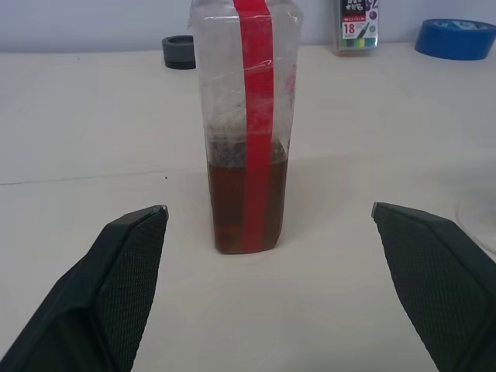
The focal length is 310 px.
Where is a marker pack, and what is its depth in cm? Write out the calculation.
Position in the image: (358, 25)
Edge pixels: (335, 27), (378, 27)
Apparent size = 378 − 335 = 43 px
Real size ≈ 7.2 cm
Depth = focal length × real size / apparent size = 310 × 7.2 / 43 = 51.9 cm
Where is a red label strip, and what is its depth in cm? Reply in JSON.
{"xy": [256, 86], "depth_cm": 13.6}
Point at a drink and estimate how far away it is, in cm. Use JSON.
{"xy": [228, 206], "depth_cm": 16.6}
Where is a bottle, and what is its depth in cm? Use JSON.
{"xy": [246, 124], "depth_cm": 14.5}
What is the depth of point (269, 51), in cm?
13.0
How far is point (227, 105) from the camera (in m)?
0.141
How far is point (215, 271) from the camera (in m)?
0.174
